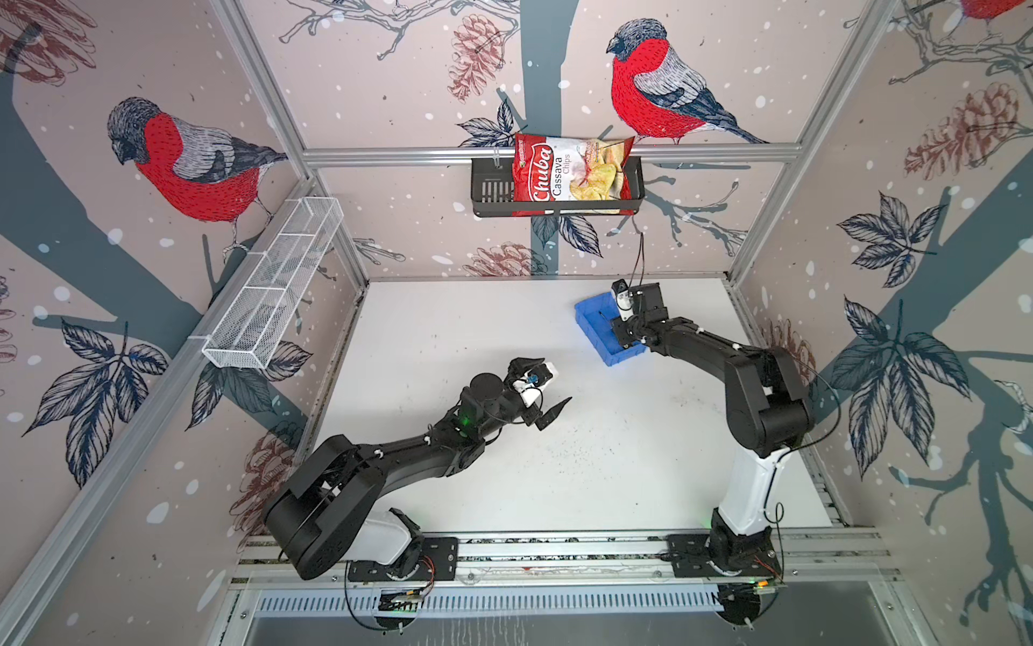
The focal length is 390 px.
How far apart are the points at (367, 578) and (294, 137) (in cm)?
94.1
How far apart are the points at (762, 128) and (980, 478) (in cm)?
76.4
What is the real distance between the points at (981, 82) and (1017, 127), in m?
0.095
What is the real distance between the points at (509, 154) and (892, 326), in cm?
84.5
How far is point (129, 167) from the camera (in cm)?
56.7
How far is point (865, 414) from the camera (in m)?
0.790
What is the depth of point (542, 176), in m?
0.894
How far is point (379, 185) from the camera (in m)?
1.028
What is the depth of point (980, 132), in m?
0.574
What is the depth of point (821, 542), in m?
0.777
